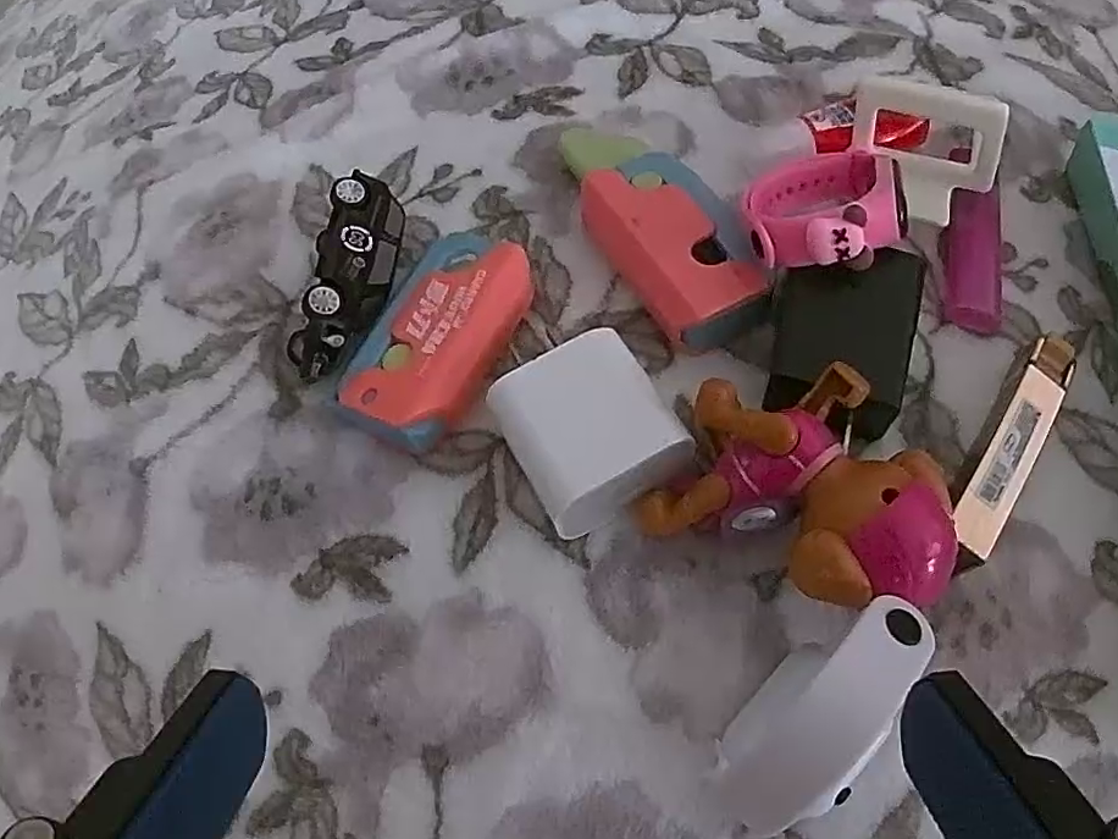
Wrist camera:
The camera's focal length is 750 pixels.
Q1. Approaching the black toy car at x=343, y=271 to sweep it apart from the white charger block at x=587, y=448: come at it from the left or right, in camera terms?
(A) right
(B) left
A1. A

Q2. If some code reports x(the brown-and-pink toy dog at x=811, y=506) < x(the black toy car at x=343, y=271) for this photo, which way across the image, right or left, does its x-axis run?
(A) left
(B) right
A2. A

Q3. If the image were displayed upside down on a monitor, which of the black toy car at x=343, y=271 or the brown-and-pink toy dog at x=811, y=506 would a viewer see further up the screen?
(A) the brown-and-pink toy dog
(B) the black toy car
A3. A

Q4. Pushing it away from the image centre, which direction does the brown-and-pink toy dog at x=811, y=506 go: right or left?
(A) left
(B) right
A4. B

